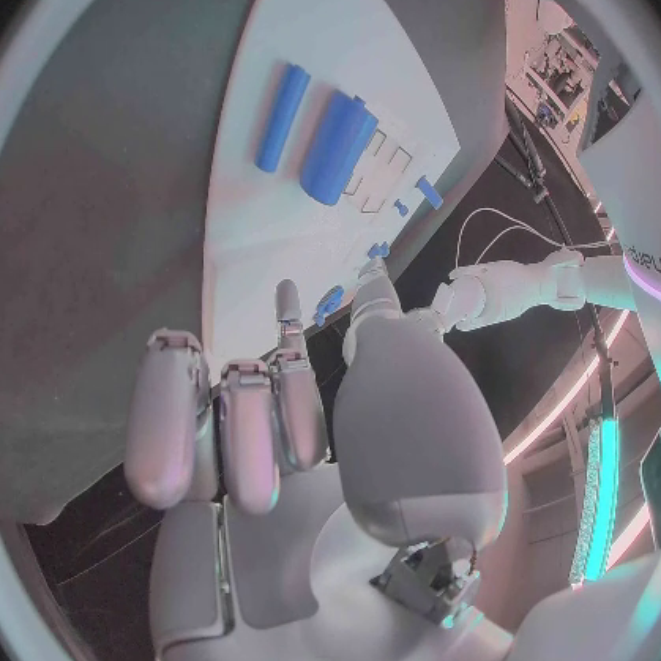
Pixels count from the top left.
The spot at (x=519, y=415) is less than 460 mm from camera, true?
no
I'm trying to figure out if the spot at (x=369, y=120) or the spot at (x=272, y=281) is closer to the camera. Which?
the spot at (x=369, y=120)
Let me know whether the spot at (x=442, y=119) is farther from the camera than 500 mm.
no
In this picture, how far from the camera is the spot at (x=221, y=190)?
110 mm
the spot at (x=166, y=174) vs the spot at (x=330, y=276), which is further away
the spot at (x=330, y=276)
